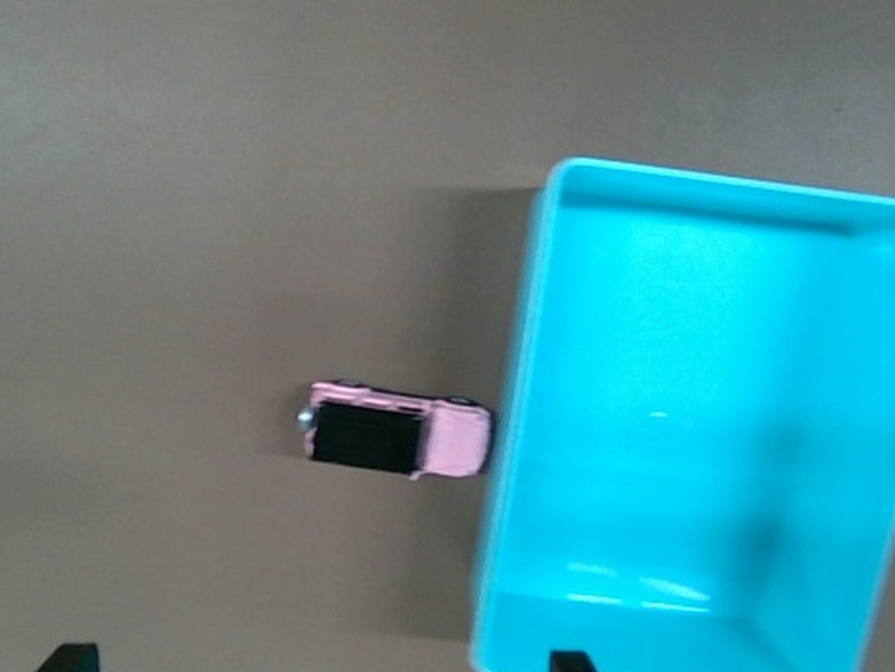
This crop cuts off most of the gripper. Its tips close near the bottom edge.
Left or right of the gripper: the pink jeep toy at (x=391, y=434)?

right

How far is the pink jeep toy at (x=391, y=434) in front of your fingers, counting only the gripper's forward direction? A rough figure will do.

34 centimeters

